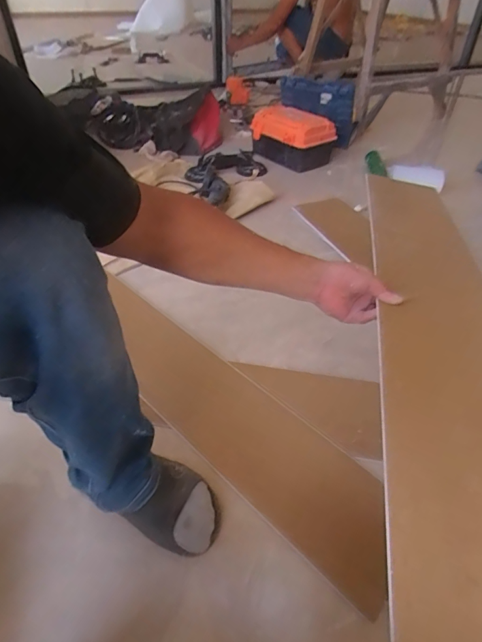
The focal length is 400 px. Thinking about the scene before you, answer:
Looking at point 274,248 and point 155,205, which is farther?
point 274,248

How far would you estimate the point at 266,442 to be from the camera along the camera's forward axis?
748 mm

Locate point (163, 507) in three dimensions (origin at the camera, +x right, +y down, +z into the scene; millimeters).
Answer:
(-113, 272, 576)

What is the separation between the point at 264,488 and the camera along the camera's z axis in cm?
69.8

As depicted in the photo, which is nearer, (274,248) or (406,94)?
(274,248)

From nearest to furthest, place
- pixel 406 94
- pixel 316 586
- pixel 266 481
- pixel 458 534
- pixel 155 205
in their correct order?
1. pixel 458 534
2. pixel 155 205
3. pixel 316 586
4. pixel 266 481
5. pixel 406 94

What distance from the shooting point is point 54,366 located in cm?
33.1

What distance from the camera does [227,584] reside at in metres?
0.552

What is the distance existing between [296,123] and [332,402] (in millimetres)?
1381

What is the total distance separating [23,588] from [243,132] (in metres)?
2.174

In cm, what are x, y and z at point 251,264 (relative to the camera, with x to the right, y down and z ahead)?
(1.4, -7.3, 51.4)

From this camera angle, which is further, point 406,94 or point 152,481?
point 406,94

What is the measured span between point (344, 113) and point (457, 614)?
1918 millimetres

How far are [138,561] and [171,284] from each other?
0.695m

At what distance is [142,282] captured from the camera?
1.129 m

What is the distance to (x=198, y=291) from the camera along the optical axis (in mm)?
1018

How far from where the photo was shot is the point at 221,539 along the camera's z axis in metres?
0.593

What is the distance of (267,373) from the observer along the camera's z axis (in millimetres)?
844

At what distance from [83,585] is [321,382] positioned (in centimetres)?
52.1

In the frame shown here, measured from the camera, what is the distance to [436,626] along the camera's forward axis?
11.16 inches

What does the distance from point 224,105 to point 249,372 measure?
216.0 centimetres

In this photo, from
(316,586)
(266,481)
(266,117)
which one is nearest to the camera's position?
(316,586)

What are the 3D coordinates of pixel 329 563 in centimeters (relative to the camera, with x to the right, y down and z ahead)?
(12.6, 34.6, 56.5)
